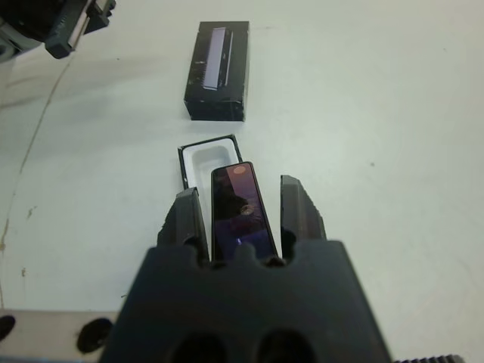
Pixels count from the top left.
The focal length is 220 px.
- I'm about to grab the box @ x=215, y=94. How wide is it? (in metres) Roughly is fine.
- approximately 0.05 metres
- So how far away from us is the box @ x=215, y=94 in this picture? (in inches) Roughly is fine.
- approximately 8 inches
